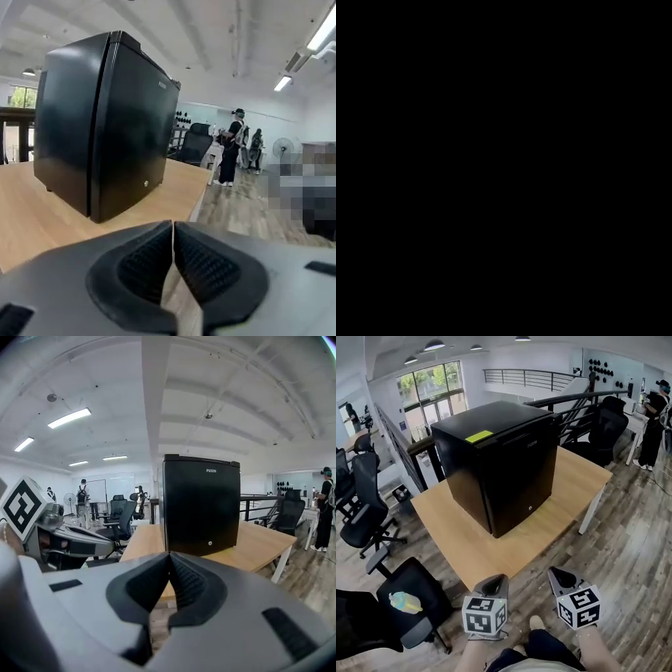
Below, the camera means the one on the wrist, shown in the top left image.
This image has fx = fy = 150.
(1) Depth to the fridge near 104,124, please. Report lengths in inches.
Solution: That's 11.9 inches.
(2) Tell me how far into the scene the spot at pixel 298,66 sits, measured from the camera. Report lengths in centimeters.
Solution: That's 206.3 centimeters.
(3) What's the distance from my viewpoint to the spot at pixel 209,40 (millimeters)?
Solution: I'd say 3260 millimeters.
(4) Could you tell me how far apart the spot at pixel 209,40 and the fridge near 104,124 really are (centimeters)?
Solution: Somewhere around 480.1 centimeters.
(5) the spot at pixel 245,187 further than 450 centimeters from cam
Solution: nope
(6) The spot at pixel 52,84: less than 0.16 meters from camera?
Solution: nope
